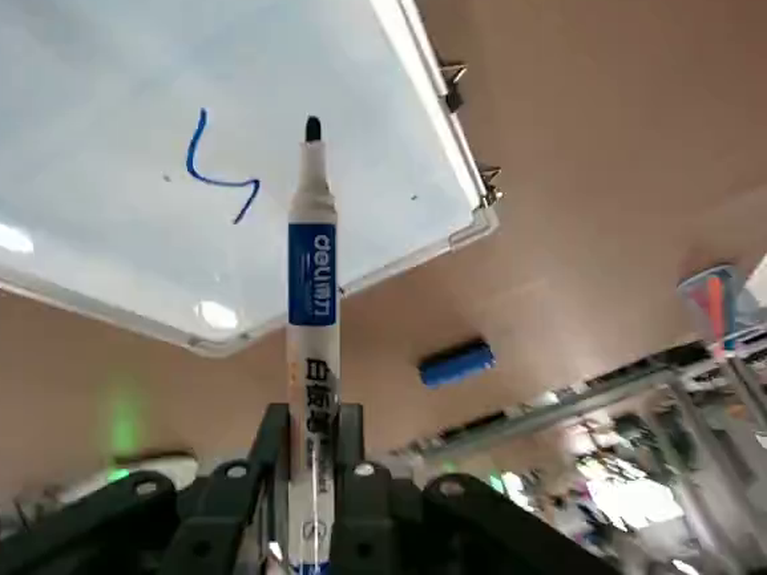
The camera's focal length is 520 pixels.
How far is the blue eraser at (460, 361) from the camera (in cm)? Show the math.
Real span ≈ 10.7 cm
Opposite edges: (420, 376), (490, 352)
Apparent span = √((490 − 420)² + (376 − 352)²) = 74 px
Depth = focal length × real span / apparent span = 520 × 10.7 / 74 = 75.2 cm
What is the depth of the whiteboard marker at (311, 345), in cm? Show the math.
Real span ≈ 1.4 cm
Opposite edges: (287, 345), (338, 345)
Apparent span = 338 − 287 = 51 px
Depth = focal length × real span / apparent span = 520 × 1.4 / 51 = 14.3 cm
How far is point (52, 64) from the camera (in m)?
0.211
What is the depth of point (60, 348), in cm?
43.1
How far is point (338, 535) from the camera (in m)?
0.081
